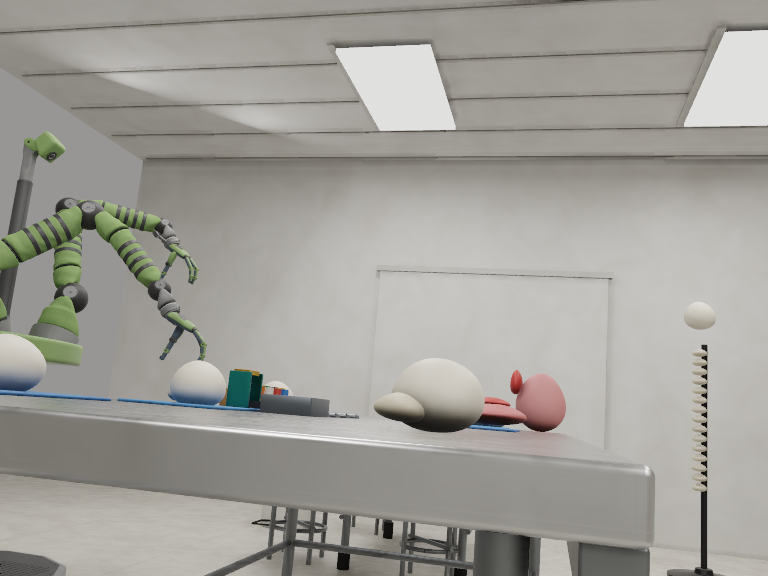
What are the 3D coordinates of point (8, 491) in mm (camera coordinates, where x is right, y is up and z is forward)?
(-3072, -1665, 5770)

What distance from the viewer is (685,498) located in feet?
18.639

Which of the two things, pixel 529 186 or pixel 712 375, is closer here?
pixel 712 375

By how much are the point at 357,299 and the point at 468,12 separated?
305.9 cm

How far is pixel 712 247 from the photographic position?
599.9 centimetres

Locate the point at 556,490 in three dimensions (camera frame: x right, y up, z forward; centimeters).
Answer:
(14.8, -17.4, 60.5)

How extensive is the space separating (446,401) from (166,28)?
4.322 m

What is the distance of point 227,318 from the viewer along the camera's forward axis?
6.878 m

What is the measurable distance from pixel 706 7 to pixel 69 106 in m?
5.053

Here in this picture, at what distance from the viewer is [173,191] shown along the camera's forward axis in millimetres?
7285

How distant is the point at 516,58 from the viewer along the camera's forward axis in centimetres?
469.2

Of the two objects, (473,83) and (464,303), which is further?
(464,303)

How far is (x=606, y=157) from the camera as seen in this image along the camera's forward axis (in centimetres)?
625.4

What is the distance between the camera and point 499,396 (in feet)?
20.048

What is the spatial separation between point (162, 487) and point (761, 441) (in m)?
6.001

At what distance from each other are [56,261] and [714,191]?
17.592ft

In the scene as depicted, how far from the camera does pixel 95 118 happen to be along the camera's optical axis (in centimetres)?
637.5

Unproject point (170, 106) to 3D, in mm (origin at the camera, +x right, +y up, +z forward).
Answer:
(-1797, 1527, 5936)

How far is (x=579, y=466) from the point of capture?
1.987 ft

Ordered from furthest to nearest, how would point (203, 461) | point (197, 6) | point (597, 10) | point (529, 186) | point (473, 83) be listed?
1. point (529, 186)
2. point (473, 83)
3. point (197, 6)
4. point (597, 10)
5. point (203, 461)

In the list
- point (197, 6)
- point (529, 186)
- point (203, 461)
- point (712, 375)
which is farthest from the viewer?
point (529, 186)

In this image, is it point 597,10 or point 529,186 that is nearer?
point 597,10

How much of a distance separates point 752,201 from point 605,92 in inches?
75.05
